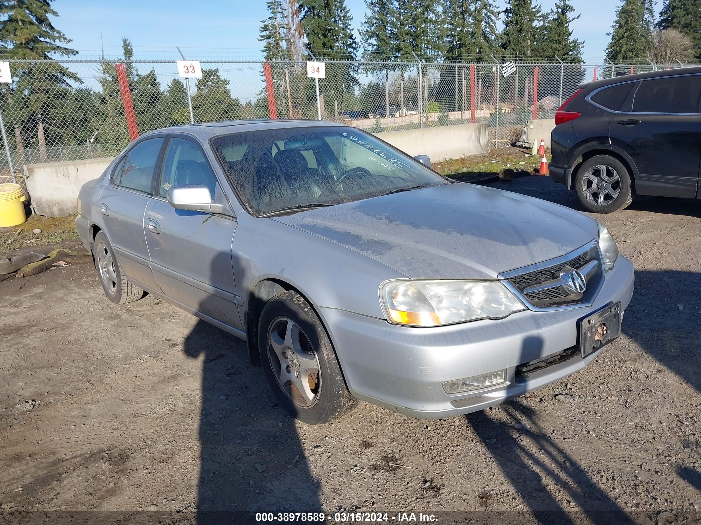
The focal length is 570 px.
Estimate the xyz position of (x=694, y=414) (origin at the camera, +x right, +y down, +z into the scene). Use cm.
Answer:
(182, 80, 301)

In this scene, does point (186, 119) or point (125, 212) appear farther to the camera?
point (186, 119)

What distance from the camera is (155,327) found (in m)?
4.84

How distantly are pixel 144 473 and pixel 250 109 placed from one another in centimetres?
982

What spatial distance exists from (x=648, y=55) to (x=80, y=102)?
5225 cm

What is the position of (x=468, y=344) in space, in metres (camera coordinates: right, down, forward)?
(0.52, 0.36, 2.49)

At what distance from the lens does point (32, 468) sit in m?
2.96

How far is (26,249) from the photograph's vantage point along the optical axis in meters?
7.73

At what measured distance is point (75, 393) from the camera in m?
3.76

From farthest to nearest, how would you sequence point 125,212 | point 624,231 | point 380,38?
point 380,38 > point 624,231 > point 125,212

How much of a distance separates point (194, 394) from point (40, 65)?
28.3ft

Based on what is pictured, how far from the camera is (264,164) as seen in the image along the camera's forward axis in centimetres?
376

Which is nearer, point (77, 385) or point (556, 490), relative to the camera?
point (556, 490)

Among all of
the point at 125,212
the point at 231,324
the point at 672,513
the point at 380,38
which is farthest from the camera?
the point at 380,38

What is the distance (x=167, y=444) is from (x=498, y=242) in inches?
81.3

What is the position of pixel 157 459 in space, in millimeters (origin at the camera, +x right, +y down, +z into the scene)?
(-1000, 1024, 2955)

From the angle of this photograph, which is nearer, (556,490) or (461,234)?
(556,490)

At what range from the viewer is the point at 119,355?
430 cm

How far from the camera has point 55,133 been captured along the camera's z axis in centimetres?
1018

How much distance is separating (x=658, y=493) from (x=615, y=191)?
222 inches

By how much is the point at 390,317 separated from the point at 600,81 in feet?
21.0

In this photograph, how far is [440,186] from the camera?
4020 mm

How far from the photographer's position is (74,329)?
16.0 feet
